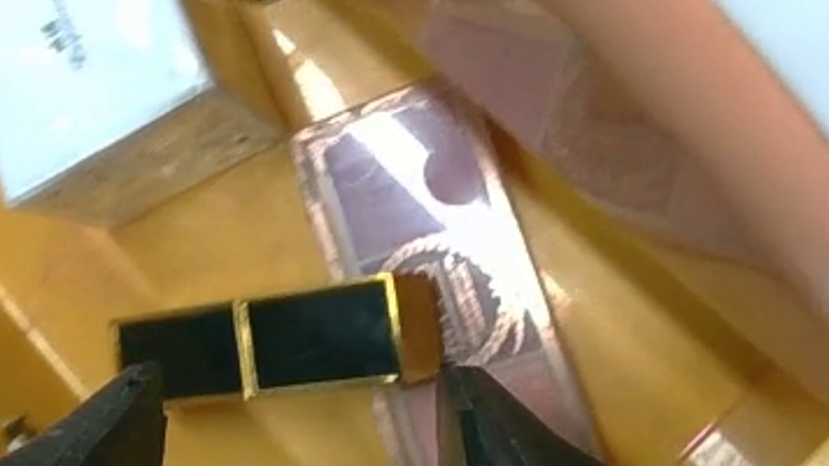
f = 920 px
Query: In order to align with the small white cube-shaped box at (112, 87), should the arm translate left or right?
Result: Left
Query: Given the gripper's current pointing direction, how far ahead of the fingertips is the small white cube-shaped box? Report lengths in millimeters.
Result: Approximately 73 mm
